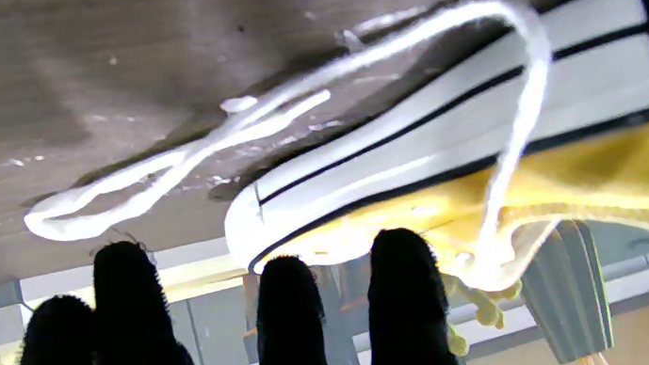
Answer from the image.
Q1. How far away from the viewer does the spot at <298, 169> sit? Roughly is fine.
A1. 219 mm

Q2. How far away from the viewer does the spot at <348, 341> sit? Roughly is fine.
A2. 570 mm

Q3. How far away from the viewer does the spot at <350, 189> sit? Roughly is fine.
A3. 203 mm

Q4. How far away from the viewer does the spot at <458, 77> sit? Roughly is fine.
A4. 169 mm

